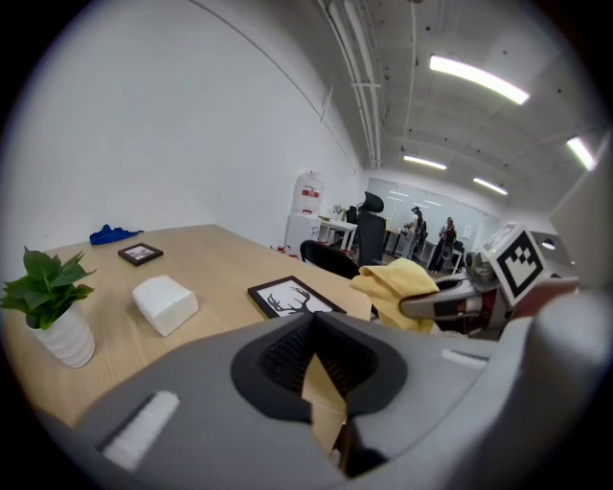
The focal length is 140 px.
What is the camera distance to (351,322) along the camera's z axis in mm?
92

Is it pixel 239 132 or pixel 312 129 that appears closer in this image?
pixel 239 132

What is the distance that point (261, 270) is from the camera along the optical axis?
0.466 meters

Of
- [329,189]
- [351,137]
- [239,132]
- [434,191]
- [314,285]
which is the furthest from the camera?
[434,191]

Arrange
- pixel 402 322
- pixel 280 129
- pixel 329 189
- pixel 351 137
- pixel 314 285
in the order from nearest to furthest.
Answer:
1. pixel 402 322
2. pixel 314 285
3. pixel 280 129
4. pixel 329 189
5. pixel 351 137

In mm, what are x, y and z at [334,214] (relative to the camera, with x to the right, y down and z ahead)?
(515, -586, 2702)

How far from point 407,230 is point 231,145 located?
4.408 m

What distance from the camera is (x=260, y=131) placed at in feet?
3.025

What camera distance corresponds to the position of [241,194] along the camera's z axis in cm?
100.8

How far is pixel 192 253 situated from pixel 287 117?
1399 millimetres

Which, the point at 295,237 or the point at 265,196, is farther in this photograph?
the point at 295,237

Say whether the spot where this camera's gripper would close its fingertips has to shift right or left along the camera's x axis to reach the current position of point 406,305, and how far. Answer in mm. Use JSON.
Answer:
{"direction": "right", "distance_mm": 125}

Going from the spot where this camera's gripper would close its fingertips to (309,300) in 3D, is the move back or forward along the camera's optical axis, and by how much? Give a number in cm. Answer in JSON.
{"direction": "forward", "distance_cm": 24.1}

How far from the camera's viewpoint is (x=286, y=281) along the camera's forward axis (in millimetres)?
415

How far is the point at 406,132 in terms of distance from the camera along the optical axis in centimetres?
305.3

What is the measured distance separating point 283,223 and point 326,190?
3.813ft

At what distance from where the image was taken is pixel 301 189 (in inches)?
59.75

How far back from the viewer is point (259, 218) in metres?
1.241

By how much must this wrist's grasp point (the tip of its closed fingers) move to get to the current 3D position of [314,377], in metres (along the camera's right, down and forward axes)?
(0.003, 0.152, 0.068)

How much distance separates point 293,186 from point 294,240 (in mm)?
613

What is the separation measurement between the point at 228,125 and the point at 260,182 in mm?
494

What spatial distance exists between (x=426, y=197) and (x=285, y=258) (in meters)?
5.399

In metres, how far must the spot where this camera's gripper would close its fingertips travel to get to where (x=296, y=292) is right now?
0.278

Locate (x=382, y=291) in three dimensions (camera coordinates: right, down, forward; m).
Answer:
(0.108, 0.067, 0.191)

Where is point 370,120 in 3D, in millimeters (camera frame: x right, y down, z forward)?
(1135, -2287, 2025)

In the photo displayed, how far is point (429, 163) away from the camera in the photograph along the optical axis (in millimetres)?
3064
